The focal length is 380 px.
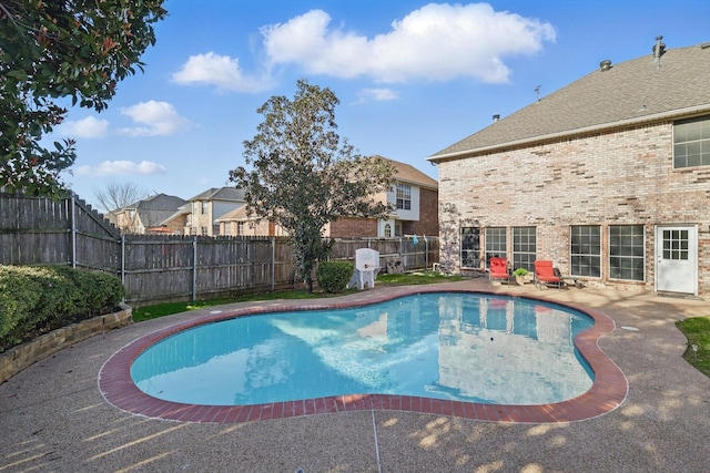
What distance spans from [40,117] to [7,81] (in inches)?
33.8

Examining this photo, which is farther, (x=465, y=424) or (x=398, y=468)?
(x=465, y=424)

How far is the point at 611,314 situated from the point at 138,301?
11982 mm

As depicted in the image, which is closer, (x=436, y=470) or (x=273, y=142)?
(x=436, y=470)

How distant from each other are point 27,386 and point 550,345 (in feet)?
27.9

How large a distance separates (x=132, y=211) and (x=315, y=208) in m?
39.8

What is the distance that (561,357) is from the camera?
22.2ft

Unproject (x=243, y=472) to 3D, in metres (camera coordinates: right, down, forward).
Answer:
(-0.86, 1.83, 2.91)

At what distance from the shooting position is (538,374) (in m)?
5.99

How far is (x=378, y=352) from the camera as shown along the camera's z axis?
7371 mm

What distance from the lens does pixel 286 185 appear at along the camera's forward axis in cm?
1206

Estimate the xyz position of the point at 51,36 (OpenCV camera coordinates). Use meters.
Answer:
(-2.57, -1.70, 3.18)

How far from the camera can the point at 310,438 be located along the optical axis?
11.2 feet

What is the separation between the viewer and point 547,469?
2.99 metres

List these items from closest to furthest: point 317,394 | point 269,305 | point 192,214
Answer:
point 317,394
point 269,305
point 192,214

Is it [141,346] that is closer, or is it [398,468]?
[398,468]

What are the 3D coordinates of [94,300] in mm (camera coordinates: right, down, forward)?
(-4933, 1220, 7125)

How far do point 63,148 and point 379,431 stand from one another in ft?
14.8

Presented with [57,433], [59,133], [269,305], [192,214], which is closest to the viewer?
[57,433]

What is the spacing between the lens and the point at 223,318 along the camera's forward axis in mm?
9016

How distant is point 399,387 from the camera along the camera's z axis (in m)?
5.76

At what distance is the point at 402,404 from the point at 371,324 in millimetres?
5417

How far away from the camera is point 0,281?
500 centimetres
